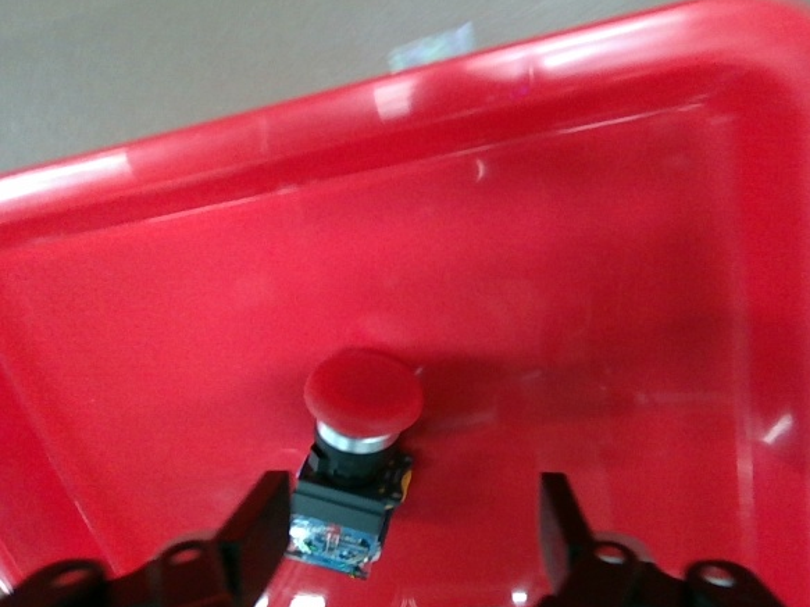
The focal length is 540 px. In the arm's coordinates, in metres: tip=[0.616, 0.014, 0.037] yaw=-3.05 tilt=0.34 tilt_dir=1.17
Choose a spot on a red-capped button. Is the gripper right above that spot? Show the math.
Red-capped button: at (354, 457)
Going straight down, the gripper lands at: (436, 421)
Offset right in the image: about -0.020 m
Offset up in the image: about 0.008 m, after correcting for the viewing angle (in raw pixels, the point is below the landing spot)
Image right, in the arm's axes = (cos(yaw), sin(yaw)) = (cos(-3.05), sin(-3.05)) = (-0.996, -0.091)
Image up, in the arm's axes = (-sin(yaw), cos(yaw)) = (0.091, -0.996)
Move = offset right * image right + offset up * image up = -0.020 * (-0.996, -0.091) + 0.008 * (0.091, -0.996) = (0.021, -0.006) m
Target = tip + move = (0.616, 0.014) + (0.021, -0.006) = (0.637, 0.008) m
Length of the move = sqrt(0.021^2 + (-0.006)^2) = 0.022 m
Lined up (within 0.02 m)? 0.022 >= 0.02, so no
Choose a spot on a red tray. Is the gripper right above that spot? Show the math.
Red tray: at (652, 297)
Going straight down, the gripper lands at: (436, 421)
Offset right in the image: about 0.070 m
Offset up in the image: about 0.052 m
Image right, in the arm's axes = (cos(yaw), sin(yaw)) = (cos(-3.05), sin(-3.05)) = (-0.996, -0.091)
Image up, in the arm's axes = (-sin(yaw), cos(yaw)) = (0.091, -0.996)
Move = offset right * image right + offset up * image up = 0.070 * (-0.996, -0.091) + 0.052 * (0.091, -0.996) = (-0.065, -0.058) m
Target = tip + move = (0.616, 0.014) + (-0.065, -0.058) = (0.551, -0.044) m
Length of the move = sqrt((-0.065)^2 + (-0.058)^2) = 0.087 m
Lined up (within 0.02 m)? 0.087 >= 0.02, so no
